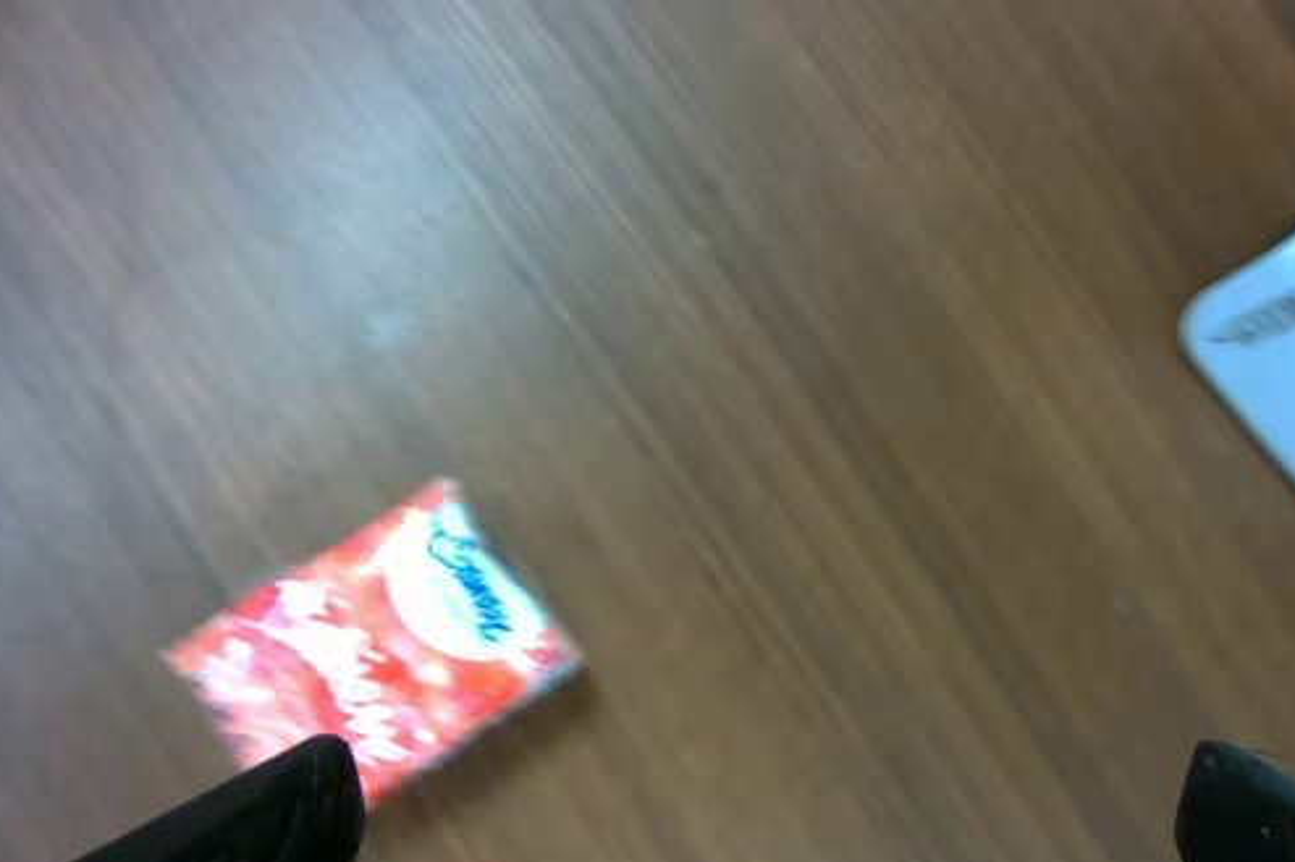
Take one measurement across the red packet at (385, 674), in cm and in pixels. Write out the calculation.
Physical span ≈ 5.1 cm
Edge pixels: (309, 562), (443, 758)
Apparent span = √((443 − 309)² + (758 − 562)²) = 237 px
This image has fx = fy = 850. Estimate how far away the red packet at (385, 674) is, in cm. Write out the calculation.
Depth = focal length × physical span ÷ apparent span = 850 × 5.1 ÷ 237 = 18.3 cm
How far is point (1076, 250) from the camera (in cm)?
27.3
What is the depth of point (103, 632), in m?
0.198
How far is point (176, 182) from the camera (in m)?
0.219
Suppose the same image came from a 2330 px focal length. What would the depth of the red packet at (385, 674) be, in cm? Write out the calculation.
Depth = focal length × physical span ÷ apparent span = 2330 × 5.1 ÷ 237 = 50.1 cm
